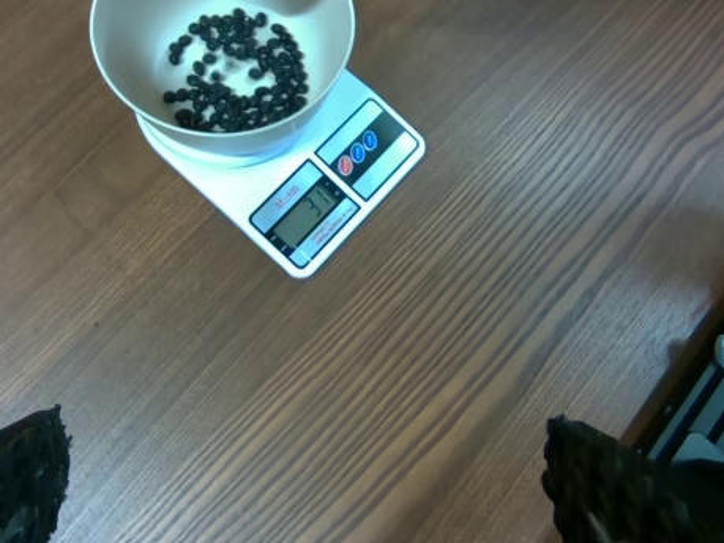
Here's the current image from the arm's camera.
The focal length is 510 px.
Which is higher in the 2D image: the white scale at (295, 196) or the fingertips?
The white scale at (295, 196) is higher in the 2D image.
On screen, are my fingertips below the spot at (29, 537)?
No.
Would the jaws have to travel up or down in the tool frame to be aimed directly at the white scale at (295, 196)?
Move down.
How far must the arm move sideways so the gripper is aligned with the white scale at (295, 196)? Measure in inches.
Approximately 0.6 inches to the left.
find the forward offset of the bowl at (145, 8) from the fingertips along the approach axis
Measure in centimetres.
Estimated 32.9 centimetres.
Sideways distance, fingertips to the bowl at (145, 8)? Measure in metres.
Probably 0.121 metres to the left.
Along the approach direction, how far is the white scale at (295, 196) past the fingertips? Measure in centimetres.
Something like 29.3 centimetres.
